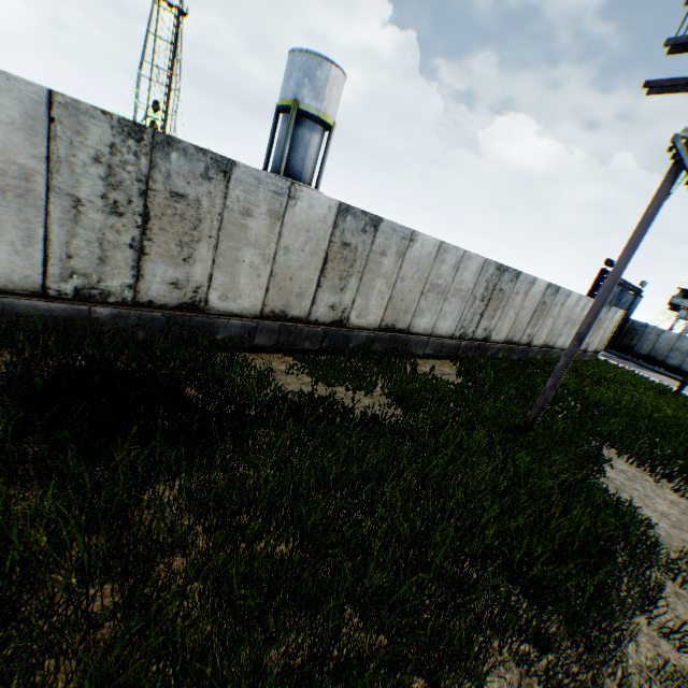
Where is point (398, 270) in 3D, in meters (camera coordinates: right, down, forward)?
(1.49, -2.03, 9.47)

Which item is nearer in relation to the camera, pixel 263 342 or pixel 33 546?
pixel 33 546

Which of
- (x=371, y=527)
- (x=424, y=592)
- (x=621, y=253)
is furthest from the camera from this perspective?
(x=621, y=253)

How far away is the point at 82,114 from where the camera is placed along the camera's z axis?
4.87m

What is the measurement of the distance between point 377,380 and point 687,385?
34.2 m

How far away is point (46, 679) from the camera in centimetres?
224

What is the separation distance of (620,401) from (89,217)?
55.7 ft

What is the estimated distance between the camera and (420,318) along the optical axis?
10.9 m

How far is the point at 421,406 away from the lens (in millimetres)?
7879

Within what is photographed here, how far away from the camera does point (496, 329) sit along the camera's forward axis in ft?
45.1

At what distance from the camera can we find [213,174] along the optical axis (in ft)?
19.9

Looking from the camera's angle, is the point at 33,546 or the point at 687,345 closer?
the point at 33,546

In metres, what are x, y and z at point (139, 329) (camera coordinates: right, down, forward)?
(-3.85, -0.27, 6.46)

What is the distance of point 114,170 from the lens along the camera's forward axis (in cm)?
532

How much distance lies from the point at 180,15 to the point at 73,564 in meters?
75.8

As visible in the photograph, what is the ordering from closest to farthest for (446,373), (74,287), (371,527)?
(371,527)
(74,287)
(446,373)

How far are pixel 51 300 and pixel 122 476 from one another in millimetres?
3925

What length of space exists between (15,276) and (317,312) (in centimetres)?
549

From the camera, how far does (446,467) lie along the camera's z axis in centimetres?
554

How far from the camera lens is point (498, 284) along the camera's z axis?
12.4 metres

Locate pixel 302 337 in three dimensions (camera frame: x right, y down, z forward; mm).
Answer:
(-1037, -175, 8617)

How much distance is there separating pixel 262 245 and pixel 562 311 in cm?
1529

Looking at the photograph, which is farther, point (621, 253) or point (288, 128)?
point (288, 128)
